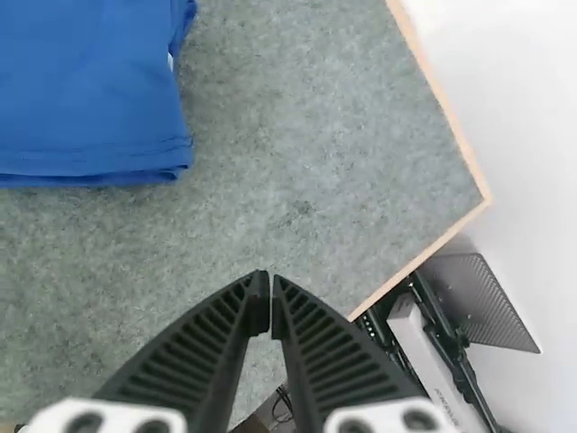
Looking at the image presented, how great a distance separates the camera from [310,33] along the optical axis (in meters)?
0.36

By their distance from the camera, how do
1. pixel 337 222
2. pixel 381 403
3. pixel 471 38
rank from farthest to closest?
1. pixel 471 38
2. pixel 337 222
3. pixel 381 403

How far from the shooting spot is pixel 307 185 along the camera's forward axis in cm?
34.9

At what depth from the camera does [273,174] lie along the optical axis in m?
0.34

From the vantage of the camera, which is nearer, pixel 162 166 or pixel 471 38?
pixel 162 166

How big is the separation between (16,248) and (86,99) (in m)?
0.10

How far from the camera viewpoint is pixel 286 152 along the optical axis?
1.128 ft

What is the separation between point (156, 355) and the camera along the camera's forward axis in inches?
3.64

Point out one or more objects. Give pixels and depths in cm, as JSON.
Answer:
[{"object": "white floor", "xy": [528, 89], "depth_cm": 56.1}]

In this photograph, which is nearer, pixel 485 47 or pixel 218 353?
pixel 218 353

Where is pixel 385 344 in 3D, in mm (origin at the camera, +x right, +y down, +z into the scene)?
(246, 323, 1013)

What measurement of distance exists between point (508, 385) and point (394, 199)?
800 millimetres

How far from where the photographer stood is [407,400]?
0.266 feet

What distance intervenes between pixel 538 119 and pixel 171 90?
0.53m

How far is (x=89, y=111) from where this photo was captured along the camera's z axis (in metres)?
0.26

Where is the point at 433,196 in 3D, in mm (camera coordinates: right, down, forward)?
(144, -16, 402)

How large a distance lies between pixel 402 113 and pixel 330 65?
8.5 centimetres

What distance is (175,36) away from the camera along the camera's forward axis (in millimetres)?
284
